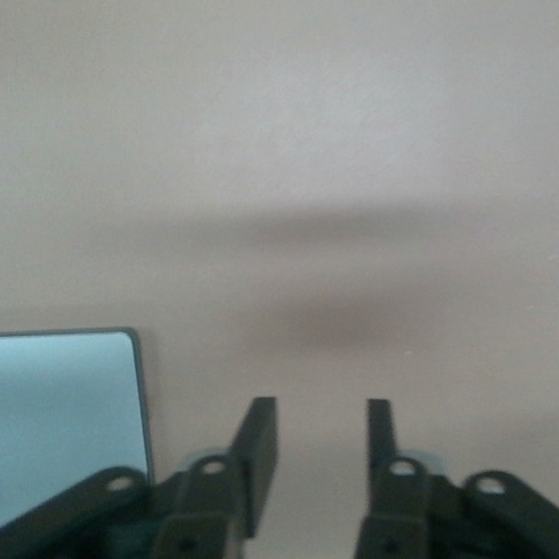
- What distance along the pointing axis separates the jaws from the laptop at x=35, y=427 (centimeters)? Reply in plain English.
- Still 25.5 cm.
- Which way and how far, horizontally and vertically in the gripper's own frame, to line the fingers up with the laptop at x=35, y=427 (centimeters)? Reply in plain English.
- Go 26.0 cm left and 12.6 cm down.
